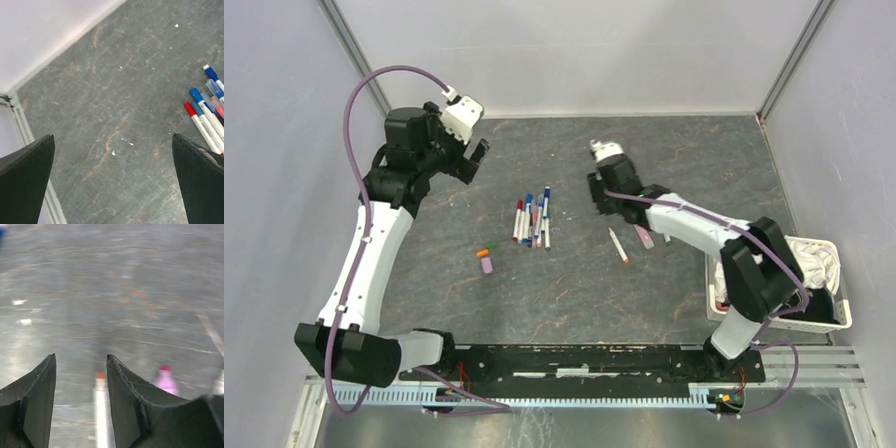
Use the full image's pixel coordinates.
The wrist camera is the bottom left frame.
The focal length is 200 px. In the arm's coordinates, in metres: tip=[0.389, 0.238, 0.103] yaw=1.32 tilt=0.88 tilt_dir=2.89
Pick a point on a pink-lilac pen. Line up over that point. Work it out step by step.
Pink-lilac pen: pixel (166, 380)
Spot straight below the gripper: (82, 348)
Gap right in the image ≈ 0.095 m
Gap up in the image ≈ -0.035 m
Image right, in the arm's axes = (cos(yaw), sin(yaw)) = (cos(1.32), sin(1.32)) = (0.248, 0.969)
Image up, in the arm's axes = (-sin(yaw), cos(yaw)) = (-0.969, 0.248)
Move = gap right * image right + gap up * image up = 0.095 * (0.248, 0.969) + (-0.035) * (-0.969, 0.248) = (0.057, 0.083) m
Target = tip + move = (0.389, 0.238) + (0.057, 0.083) = (0.446, 0.321) m
Length of the move = sqrt(0.057^2 + 0.083^2) = 0.101 m
Already lined up (within 0.02 m)? 0.101 >= 0.02, so no
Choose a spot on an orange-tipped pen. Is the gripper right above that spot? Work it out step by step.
Orange-tipped pen: pixel (101, 408)
Spot straight below the gripper: (82, 348)
Gap right in the image ≈ 0.023 m
Gap up in the image ≈ -0.069 m
Image right, in the arm's axes = (cos(yaw), sin(yaw)) = (cos(1.32), sin(1.32)) = (0.248, 0.969)
Image up, in the arm's axes = (-sin(yaw), cos(yaw)) = (-0.969, 0.248)
Move = gap right * image right + gap up * image up = 0.023 * (0.248, 0.969) + (-0.069) * (-0.969, 0.248) = (0.073, 0.005) m
Target = tip + move = (0.389, 0.238) + (0.073, 0.005) = (0.462, 0.243) m
Length of the move = sqrt(0.073^2 + 0.005^2) = 0.073 m
Lined up (within 0.02 m)? 0.073 >= 0.02, so no
